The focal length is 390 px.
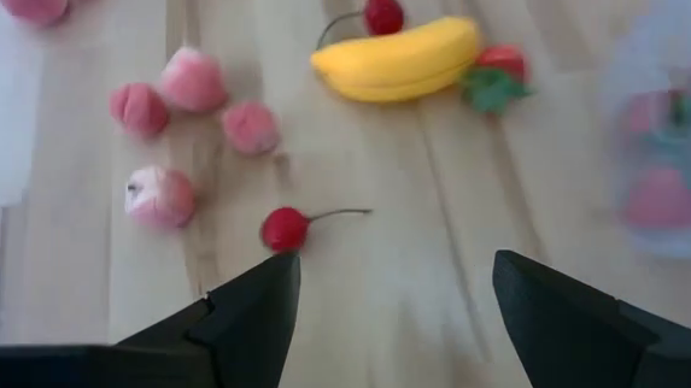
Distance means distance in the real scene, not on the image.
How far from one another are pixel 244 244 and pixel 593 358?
6.55 inches

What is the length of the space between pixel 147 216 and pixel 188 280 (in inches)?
1.45

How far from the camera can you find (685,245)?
0.192 metres

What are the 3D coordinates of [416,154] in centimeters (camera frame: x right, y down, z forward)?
(4.0, -2.2, 21.5)

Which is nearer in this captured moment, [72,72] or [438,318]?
[438,318]

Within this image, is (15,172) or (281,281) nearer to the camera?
(281,281)

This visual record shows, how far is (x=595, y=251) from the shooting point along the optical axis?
0.193 metres

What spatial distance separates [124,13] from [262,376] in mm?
267

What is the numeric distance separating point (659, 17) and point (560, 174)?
0.452ft

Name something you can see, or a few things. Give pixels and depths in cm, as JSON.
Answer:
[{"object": "strawberry", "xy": [493, 75], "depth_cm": 20.3}, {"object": "lone stemmed cherry", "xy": [286, 228], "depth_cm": 18.3}]

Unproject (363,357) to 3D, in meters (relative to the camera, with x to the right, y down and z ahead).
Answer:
(0.009, 0.076, 0.181)

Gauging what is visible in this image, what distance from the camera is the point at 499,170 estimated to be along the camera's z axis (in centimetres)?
21.0

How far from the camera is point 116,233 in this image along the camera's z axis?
0.207 m

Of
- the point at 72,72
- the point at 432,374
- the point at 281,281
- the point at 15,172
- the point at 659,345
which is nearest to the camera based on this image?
the point at 659,345

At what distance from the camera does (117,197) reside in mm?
213

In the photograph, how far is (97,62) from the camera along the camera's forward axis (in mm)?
245

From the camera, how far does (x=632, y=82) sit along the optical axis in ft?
0.743

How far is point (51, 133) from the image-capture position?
0.229m
